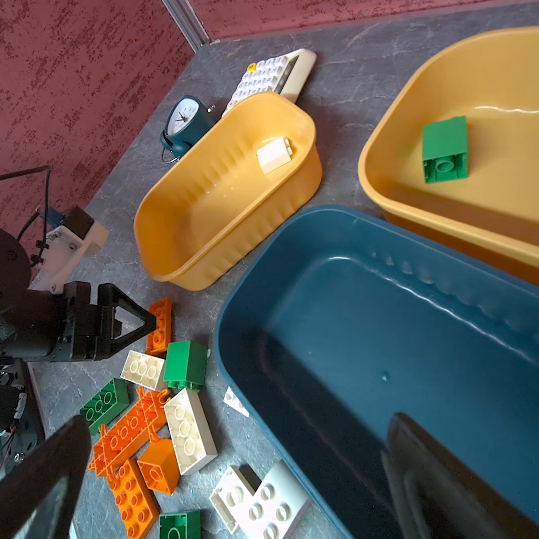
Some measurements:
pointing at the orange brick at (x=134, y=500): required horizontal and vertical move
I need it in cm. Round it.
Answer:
left: 10 cm / down: 24 cm
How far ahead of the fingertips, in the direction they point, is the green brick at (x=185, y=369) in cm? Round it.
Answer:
17 cm
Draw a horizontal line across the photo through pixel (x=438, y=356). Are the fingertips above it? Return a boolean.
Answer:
false
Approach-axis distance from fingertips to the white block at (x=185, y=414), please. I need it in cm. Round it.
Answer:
14 cm
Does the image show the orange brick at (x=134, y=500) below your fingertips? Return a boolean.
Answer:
true
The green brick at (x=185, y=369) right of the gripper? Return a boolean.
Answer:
false
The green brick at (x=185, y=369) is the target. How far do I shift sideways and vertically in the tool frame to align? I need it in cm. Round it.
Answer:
left: 5 cm / down: 14 cm
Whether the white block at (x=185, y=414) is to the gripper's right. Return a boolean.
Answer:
false
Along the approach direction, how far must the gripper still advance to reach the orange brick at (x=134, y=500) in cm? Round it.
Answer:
11 cm
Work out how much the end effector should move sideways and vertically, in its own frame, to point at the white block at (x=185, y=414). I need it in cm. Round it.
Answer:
left: 5 cm / down: 17 cm
